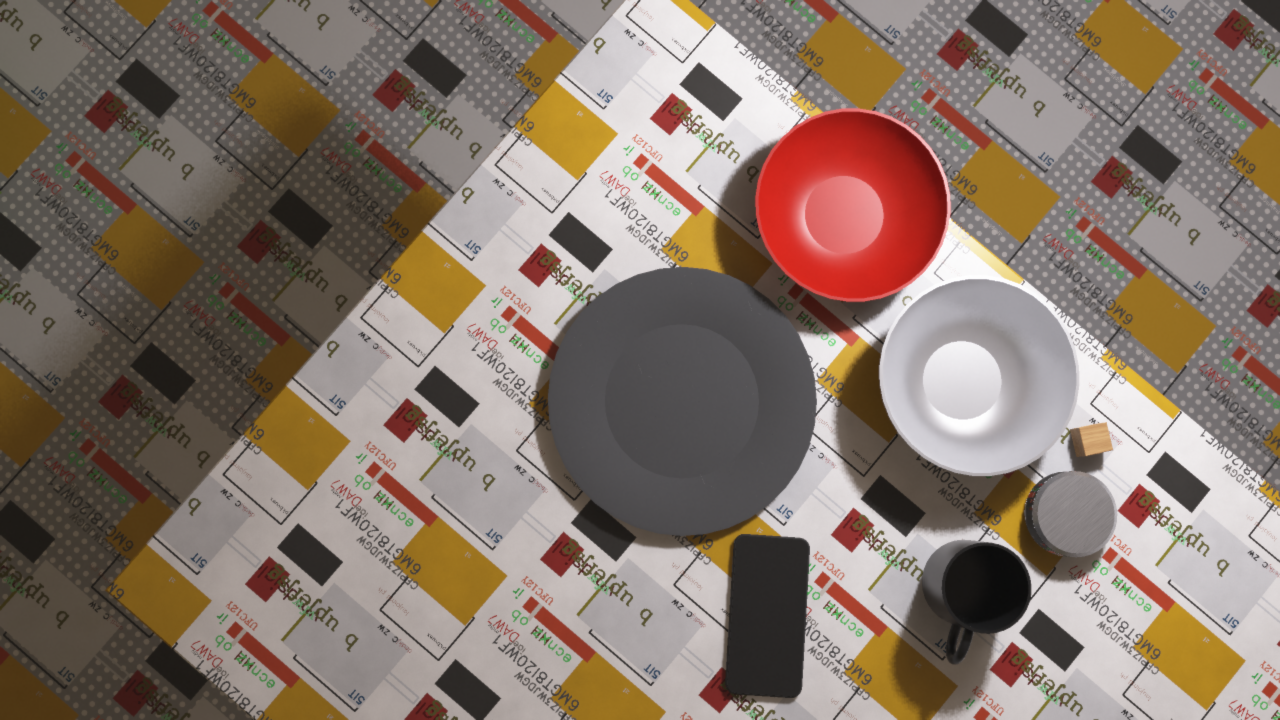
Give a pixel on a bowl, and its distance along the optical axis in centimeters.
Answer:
(853, 204), 150.4 centimeters

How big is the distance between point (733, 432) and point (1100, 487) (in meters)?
0.367

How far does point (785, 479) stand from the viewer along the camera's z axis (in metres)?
1.464

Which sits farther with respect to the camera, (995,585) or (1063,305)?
(1063,305)

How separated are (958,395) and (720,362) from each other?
0.244m

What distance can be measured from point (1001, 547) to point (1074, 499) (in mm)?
111

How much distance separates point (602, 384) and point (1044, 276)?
1002mm

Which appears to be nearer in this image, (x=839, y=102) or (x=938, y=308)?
(x=938, y=308)

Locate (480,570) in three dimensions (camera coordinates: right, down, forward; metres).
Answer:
(-0.159, 0.210, 1.463)

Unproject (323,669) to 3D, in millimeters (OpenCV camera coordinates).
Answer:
(-313, 306, 1449)

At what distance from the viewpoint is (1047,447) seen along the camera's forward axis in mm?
1417

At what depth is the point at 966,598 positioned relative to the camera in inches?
57.87

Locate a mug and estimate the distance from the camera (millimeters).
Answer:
(975, 590), 1471 millimeters

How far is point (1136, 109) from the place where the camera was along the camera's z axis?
225.2cm

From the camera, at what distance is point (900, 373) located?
1.475 m

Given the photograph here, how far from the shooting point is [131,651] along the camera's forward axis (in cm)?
213.4

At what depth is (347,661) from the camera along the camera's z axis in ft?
4.760

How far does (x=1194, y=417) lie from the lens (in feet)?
7.252
